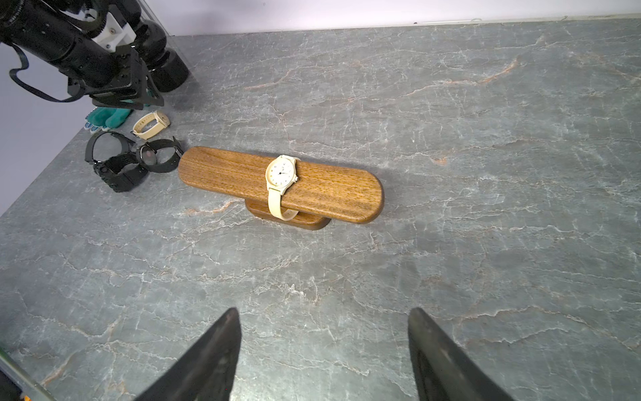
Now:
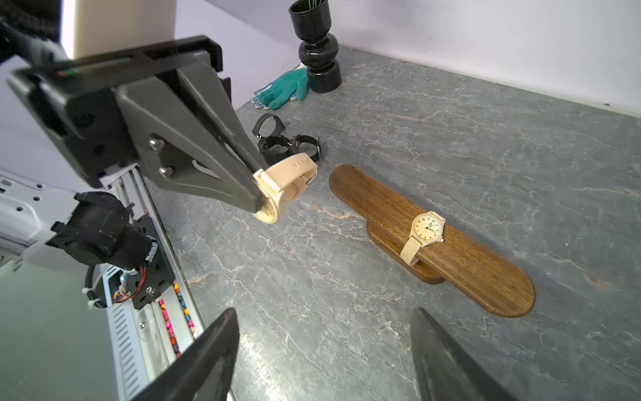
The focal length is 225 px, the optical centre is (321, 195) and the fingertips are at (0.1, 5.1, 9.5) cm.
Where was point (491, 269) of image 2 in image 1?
[344, 183]
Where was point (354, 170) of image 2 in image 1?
[201, 150]
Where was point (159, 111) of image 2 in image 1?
out of view
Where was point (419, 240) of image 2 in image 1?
[277, 189]
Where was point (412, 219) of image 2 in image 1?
[265, 171]
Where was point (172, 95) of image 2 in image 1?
out of view
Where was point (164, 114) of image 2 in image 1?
out of view
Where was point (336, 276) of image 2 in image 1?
[229, 272]
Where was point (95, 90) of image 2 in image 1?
out of view
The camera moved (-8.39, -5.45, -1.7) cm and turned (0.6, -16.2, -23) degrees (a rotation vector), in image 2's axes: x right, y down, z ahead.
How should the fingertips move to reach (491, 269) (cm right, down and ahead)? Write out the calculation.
Match in image 1: (344, 183)
Lens distortion: small
With the camera's turn undone = (344, 183) rotated by (-0.6, 16.2, 23) degrees = (413, 208)
Shift in x = 413 - 491 = -78 px
Pixels from centre = 413 - 321 = 92 px
Depth = (focal length * move right - pixels from centre * move ahead) / shift = (225 * (-8.39) - 92 * (-1.7)) / (-78) = (-1887.75 - (-156.4)) / (-78) = -1731.35 / (-78) = 22.2 cm
Right of the camera: about 16.8 cm
Down from the camera: about 6.9 cm
Offset = (right, down, depth) - fingertips = (16.8, 6.9, 22.2) - (0.1, 5.1, 9.5) = (16.7, 1.8, 12.7) cm
Between the fingers? no
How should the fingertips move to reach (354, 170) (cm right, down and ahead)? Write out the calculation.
Match in image 1: (201, 150)
Lens distortion: small
With the camera's turn undone = (201, 150) rotated by (-0.6, 16.2, 23) degrees = (296, 129)
Shift in x = 296 - 354 = -58 px
Pixels from centre = 296 - 321 = -25 px
Depth = (focal length * move right - pixels from centre * move ahead) / shift = (225 * (-8.39) - (-25) * (-1.7)) / (-58) = (-1887.75 - 42.5) / (-58) = -1930.25 / (-58) = 33.3 cm
Right of the camera: about 4.9 cm
Down from the camera: about -3.4 cm
Offset = (right, down, depth) - fingertips = (4.9, -3.4, 33.3) - (0.1, 5.1, 9.5) = (4.8, -8.5, 23.8) cm
Between the fingers? no
